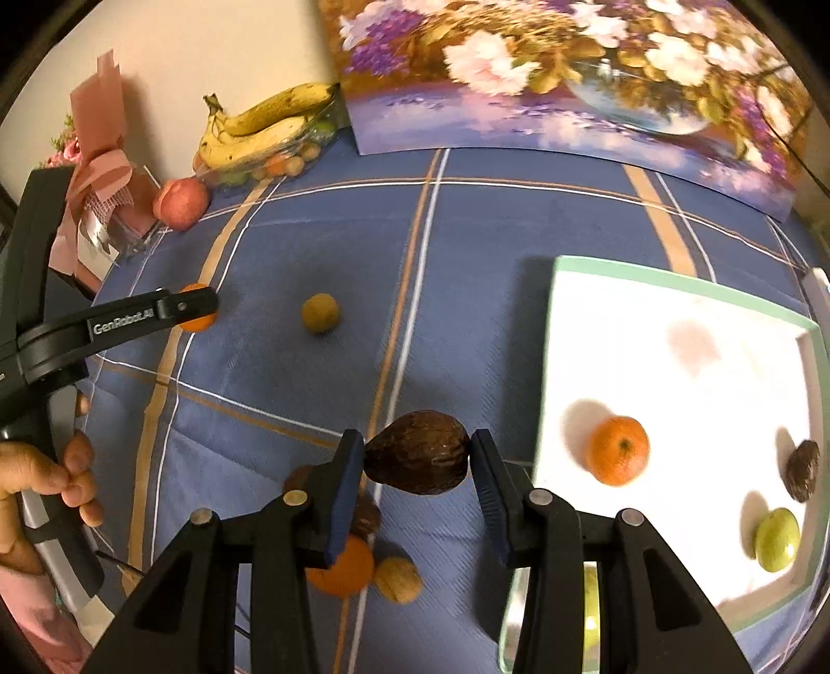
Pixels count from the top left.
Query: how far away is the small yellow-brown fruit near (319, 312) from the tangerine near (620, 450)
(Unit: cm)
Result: 19.3 cm
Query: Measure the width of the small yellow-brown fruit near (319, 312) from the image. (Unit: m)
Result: 0.028 m
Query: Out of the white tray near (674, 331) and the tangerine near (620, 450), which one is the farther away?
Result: The white tray
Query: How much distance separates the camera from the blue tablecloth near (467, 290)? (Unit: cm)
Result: 20.5 cm
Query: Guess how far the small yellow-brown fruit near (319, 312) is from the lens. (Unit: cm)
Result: 20.3 cm
